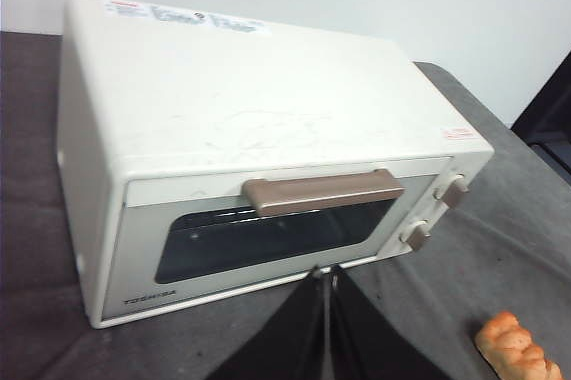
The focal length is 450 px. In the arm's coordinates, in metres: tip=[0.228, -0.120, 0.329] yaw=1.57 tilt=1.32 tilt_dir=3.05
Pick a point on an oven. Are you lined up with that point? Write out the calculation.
Oven: pixel (249, 141)
Going straight down, the gripper lands: below the picture
Gap right in the picture ≈ -0.027 m
Gap up in the picture ≈ 0.188 m
Picture right, in the arm's axes = (cos(yaw), sin(yaw)) = (cos(1.57), sin(1.57)) = (0.001, 1.000)
Picture up, in the arm's axes = (-sin(yaw), cos(yaw)) = (-1.000, 0.001)
Move = gap right × picture right + gap up × picture up = -0.027 × (0.001, 1.000) + 0.188 × (-1.000, 0.001) = (-0.188, -0.027) m
New position = tip + move = (0.228, -0.120) + (-0.188, -0.027) = (0.040, -0.147) m
Distance to move = √((-0.188)² + (-0.027)²) = 0.190 m
Lined up (within 0.02 m)? 0.190 ≥ 0.02, so no
